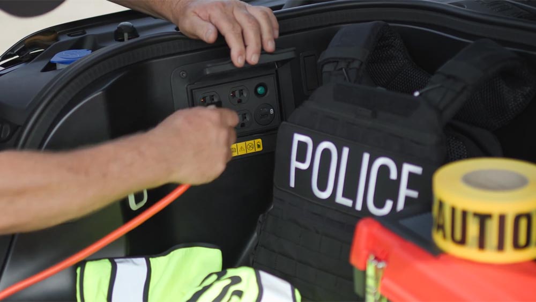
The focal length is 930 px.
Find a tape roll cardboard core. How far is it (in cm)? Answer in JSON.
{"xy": [495, 179], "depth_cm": 104.6}
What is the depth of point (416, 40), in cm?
142.6
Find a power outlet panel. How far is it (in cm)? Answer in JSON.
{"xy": [245, 102], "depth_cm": 145.5}
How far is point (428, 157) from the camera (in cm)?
121.4
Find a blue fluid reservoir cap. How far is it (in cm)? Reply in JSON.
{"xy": [69, 56], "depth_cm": 154.7}
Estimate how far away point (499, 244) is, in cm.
102.5
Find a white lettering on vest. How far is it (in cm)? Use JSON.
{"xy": [342, 176], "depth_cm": 128.8}
